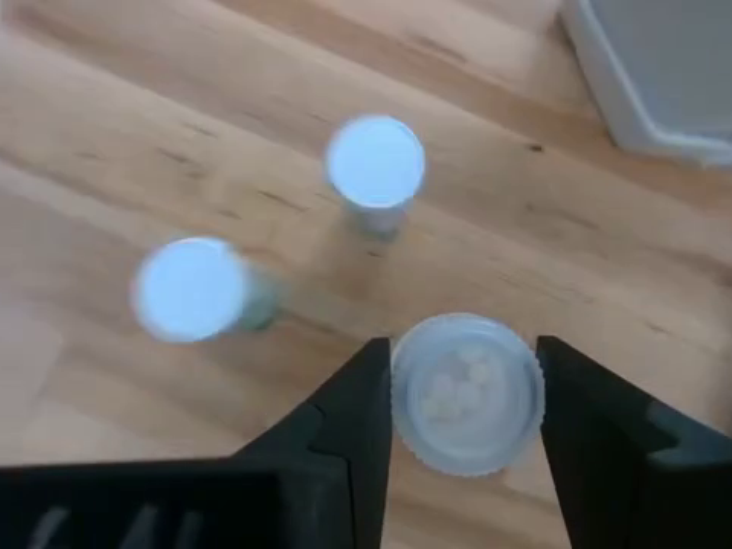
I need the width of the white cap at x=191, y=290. I'd put it at 2.8 cm.
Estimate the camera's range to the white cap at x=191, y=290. Estimated at 12.4 cm.
